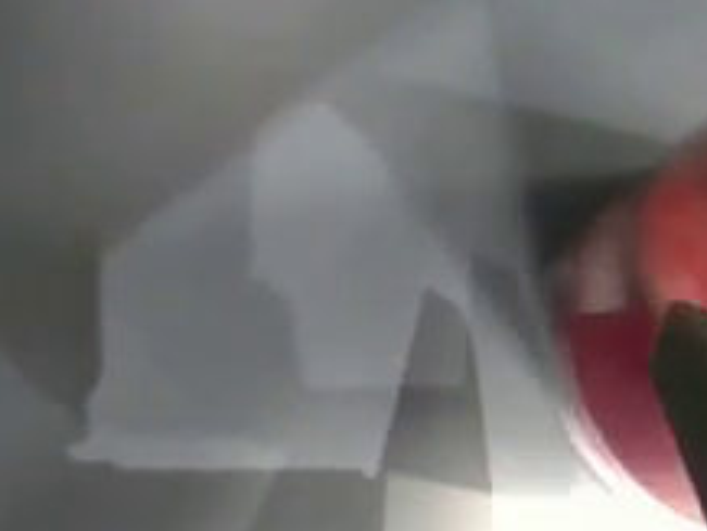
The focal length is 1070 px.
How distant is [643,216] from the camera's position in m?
0.166

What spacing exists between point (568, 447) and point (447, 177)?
0.048 m

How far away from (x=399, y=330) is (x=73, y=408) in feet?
0.173

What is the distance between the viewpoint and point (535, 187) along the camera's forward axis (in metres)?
0.191

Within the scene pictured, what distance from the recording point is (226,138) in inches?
6.99

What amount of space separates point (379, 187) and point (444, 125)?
0.017 metres

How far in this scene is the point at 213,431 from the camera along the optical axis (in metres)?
0.161

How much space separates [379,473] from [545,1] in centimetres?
9.3

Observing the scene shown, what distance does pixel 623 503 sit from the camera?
0.571ft

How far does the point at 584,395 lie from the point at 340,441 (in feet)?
0.129

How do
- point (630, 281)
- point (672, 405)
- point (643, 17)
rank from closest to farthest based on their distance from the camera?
point (672, 405)
point (630, 281)
point (643, 17)

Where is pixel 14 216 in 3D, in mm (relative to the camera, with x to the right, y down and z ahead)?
(-54, -8, 166)

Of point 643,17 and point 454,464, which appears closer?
point 454,464

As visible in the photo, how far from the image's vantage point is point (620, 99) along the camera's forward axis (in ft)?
0.669

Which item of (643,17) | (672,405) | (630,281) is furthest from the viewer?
(643,17)

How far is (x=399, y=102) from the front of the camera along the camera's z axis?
0.188m

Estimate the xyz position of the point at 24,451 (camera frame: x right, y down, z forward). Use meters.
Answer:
(-0.050, 0.028, 0.155)

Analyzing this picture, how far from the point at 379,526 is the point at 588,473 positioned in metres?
0.035

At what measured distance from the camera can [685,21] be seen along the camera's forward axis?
0.700ft

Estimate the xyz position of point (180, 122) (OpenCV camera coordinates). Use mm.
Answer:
(-29, -23, 177)

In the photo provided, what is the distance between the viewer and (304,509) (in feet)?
0.527

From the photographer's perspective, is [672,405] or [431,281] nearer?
[672,405]
